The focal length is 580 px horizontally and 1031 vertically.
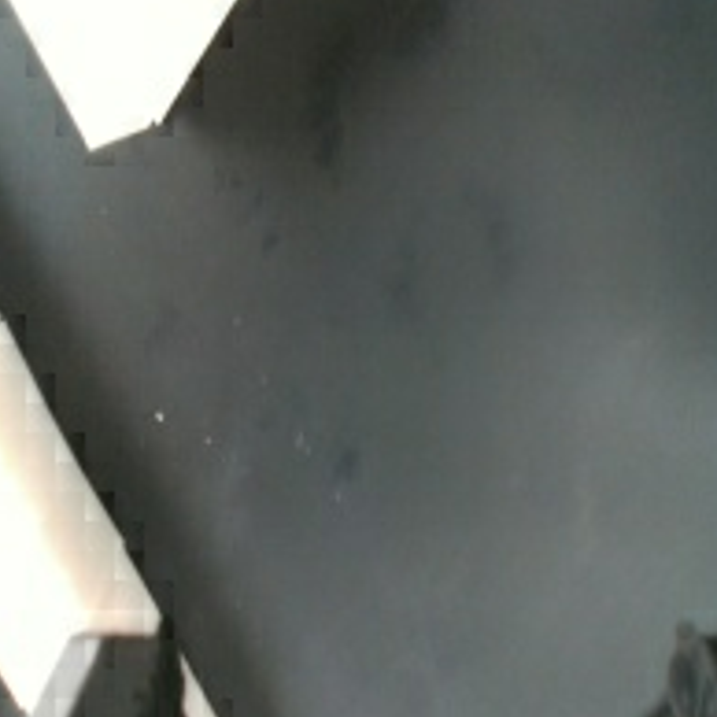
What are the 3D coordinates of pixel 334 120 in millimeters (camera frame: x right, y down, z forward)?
(-7, -38, 166)

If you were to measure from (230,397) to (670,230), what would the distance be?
0.442 feet

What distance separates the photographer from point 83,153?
0.167 meters

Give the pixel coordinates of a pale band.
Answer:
(35,441)

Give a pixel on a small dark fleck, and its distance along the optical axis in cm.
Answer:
(345,463), 18.2 cm

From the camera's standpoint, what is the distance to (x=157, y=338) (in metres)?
0.175

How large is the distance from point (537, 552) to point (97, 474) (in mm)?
138

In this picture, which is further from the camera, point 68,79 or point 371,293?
point 371,293

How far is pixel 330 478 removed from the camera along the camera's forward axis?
182 mm

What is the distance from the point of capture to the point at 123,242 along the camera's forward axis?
17.1cm

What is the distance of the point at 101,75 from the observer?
0.403 ft

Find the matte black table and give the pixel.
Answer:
[430, 404]

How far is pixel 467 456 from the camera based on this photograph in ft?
0.595

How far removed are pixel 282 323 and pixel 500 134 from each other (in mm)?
71

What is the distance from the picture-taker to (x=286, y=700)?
194 mm

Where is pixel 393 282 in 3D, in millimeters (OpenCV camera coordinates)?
(10, -13, 173)

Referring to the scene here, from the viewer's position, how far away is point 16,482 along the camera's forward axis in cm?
16.0

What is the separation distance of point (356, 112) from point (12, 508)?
10.8 centimetres
